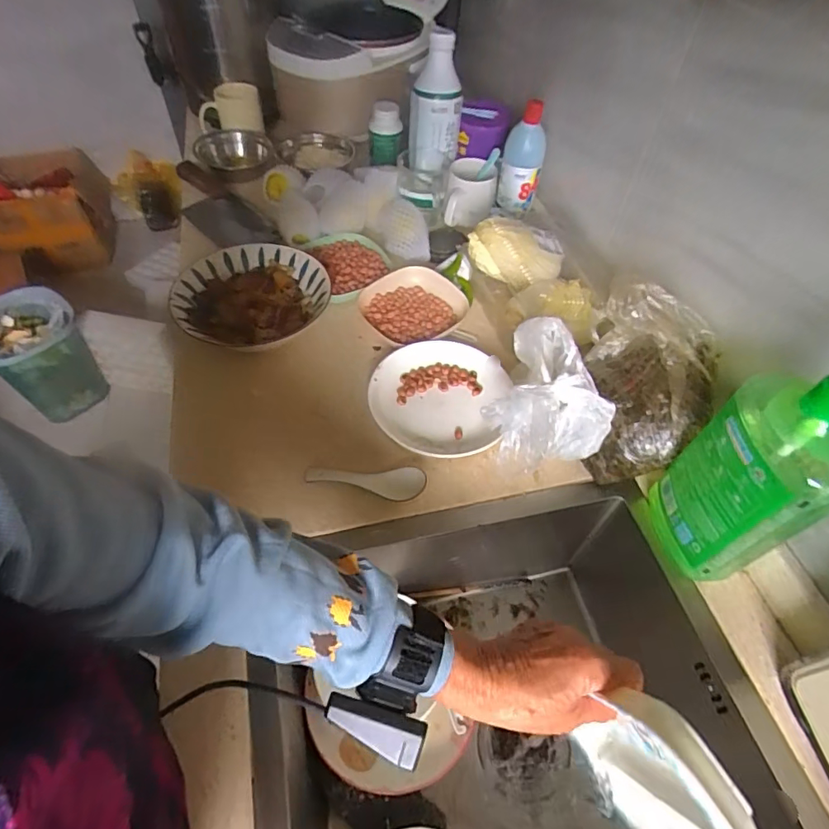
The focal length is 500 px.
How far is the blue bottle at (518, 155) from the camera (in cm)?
78.8
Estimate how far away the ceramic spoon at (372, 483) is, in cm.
55.5
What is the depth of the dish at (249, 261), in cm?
68.9
